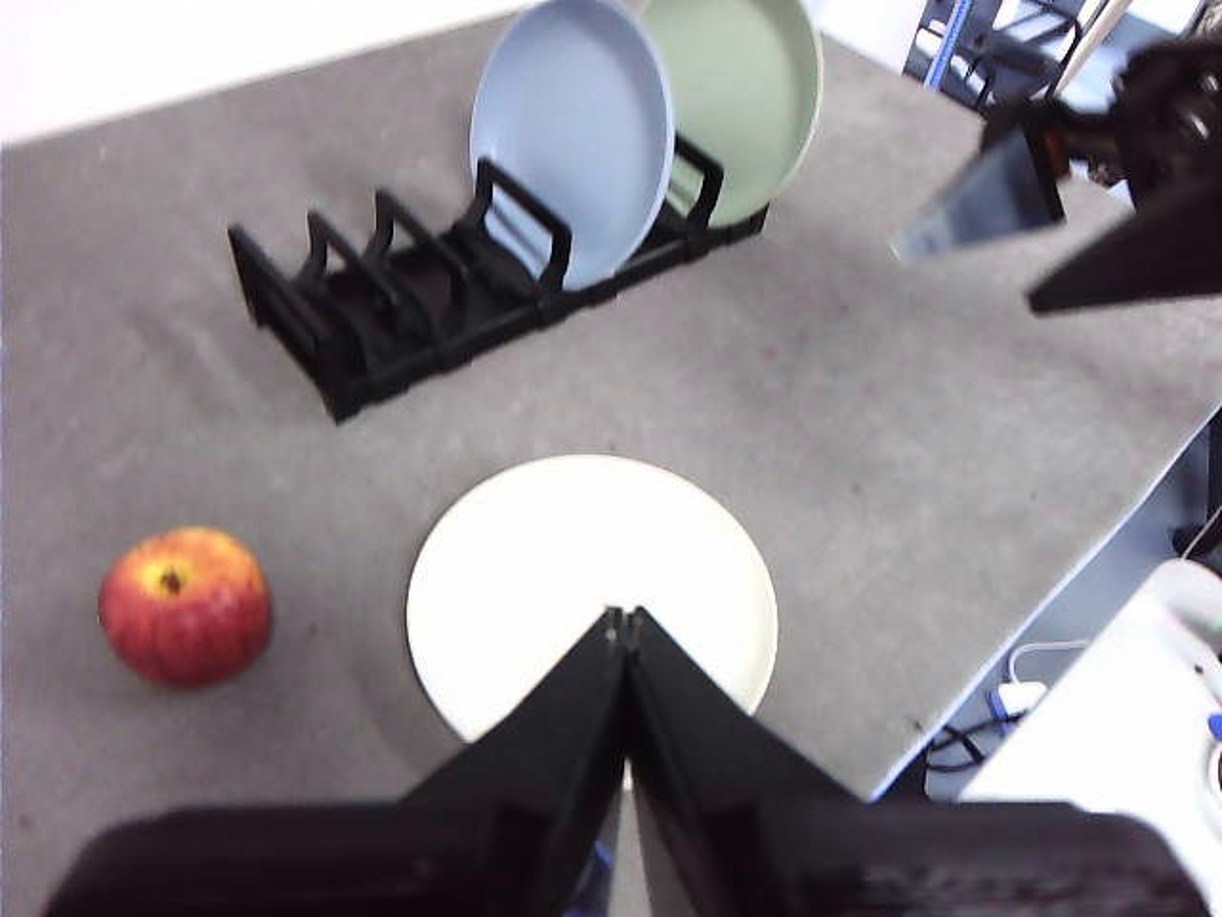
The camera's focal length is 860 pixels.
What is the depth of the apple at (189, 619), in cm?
41.6
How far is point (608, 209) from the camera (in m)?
0.612
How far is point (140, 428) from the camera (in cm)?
53.7
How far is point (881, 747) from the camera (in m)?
0.469
